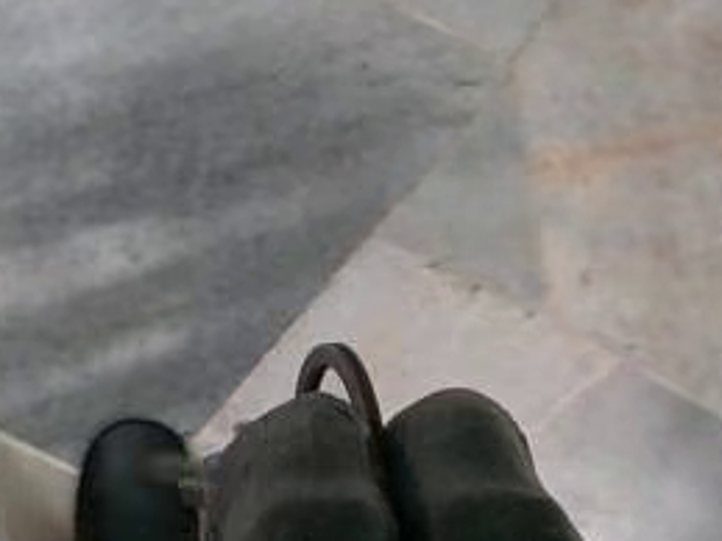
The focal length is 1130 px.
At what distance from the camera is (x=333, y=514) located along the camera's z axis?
69 millimetres

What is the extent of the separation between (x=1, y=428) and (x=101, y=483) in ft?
0.220

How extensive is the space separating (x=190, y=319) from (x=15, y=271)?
0.101 m

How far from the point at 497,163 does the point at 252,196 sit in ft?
0.458

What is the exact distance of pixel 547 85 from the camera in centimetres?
66.3

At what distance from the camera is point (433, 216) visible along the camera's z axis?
64.4 cm

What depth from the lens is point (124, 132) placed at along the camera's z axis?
24.95 inches

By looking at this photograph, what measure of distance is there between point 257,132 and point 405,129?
8.3cm

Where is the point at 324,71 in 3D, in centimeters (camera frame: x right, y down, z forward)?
(-2.2, -11.1, 65.0)

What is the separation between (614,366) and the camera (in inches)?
25.28

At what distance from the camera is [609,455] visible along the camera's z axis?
63.4 cm

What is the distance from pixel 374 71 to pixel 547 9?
0.105 m

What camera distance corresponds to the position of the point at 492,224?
0.647 m

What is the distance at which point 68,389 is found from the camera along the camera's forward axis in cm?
61.0

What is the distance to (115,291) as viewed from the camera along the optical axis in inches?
24.42

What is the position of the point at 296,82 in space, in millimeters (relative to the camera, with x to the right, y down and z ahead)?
(-37, -105, 648)

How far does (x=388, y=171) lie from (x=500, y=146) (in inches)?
2.55

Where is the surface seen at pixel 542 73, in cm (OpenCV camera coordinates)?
(10.1, -11.0, 66.3)
